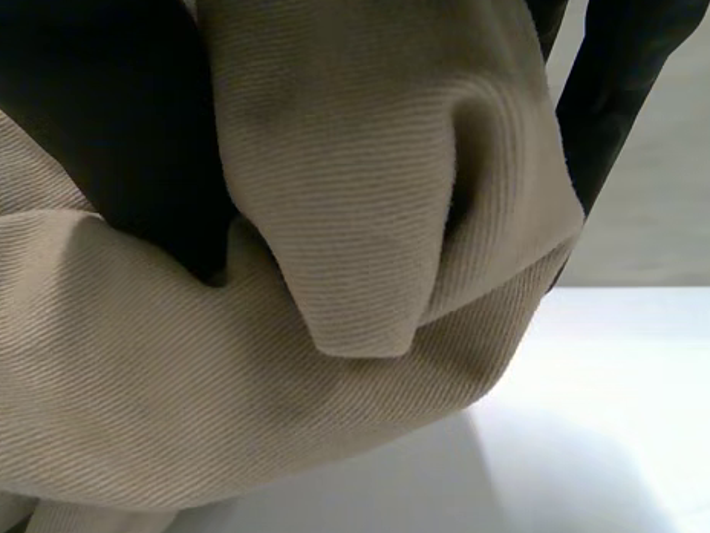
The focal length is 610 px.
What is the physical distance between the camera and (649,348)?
37.7cm

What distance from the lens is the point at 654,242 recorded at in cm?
55.4

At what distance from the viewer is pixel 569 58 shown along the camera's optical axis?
1.736 feet

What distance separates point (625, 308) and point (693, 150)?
0.553ft

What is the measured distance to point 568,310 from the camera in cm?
47.8

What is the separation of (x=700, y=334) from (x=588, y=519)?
252mm

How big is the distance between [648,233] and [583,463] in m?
0.377

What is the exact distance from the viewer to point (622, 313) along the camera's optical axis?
46.8 cm

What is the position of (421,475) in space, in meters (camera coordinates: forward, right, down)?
(0.232, 0.026, 0.081)

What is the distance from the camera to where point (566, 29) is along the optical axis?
20.72 inches

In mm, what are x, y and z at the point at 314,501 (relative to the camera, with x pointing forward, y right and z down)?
(215, -15, 85)

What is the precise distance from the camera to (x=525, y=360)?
1.179 feet

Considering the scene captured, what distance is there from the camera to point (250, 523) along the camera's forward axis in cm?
20.3

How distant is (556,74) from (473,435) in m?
0.383

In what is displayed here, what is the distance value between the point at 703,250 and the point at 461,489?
1.441ft

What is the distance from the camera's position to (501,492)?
21.9 centimetres

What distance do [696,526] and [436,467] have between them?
0.090 m

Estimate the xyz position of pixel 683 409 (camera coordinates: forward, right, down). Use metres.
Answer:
(0.284, 0.154, 0.067)
